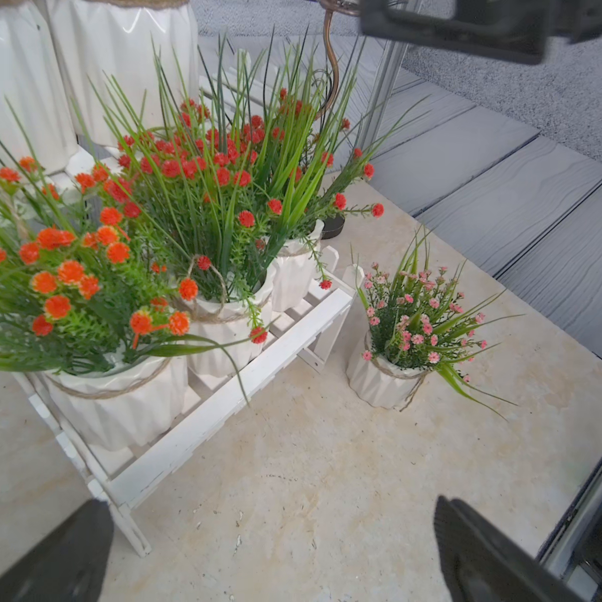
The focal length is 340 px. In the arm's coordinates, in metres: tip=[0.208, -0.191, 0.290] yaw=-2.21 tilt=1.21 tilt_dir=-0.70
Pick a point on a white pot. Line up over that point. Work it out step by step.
White pot: at (124, 421)
Going straight down, the gripper lands at: (216, 598)
Offset right in the picture: about -0.072 m
Offset up in the picture: about 0.070 m
Picture right, in the arm's axes = (cos(yaw), sin(yaw)) = (cos(-2.21), sin(-2.21)) = (-0.597, -0.803)
Picture up, in the arm's axes = (-sin(yaw), cos(yaw)) = (0.803, -0.597)
Move = offset right * picture right + offset up * picture up = -0.072 * (-0.597, -0.803) + 0.070 * (0.803, -0.597) = (0.099, 0.016) m
Goal = tip + move = (0.208, -0.191) + (0.099, 0.016) = (0.307, -0.175) m
Length of the move = sqrt(0.099^2 + 0.016^2) = 0.100 m
Lined up before the move (within 0.02 m)? 0.100 >= 0.02, so no
